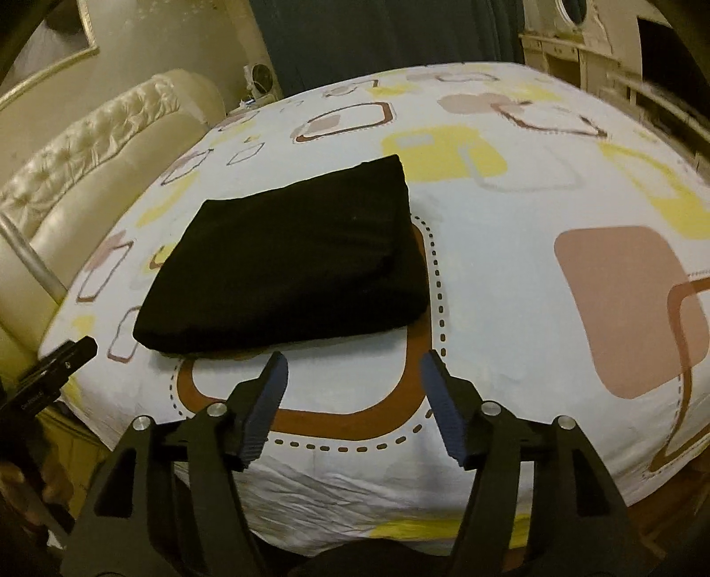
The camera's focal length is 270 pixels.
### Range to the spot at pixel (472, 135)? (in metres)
The spot at pixel (472, 135) sits about 0.388 metres away.

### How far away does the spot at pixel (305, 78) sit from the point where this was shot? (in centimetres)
Approximately 224.9 centimetres.

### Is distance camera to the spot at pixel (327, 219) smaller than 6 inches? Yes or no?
no

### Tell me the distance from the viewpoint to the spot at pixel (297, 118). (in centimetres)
About 77.1 centimetres from the camera.

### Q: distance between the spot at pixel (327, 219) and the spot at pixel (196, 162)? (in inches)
37.4 inches or so.

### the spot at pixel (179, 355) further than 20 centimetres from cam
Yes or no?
yes

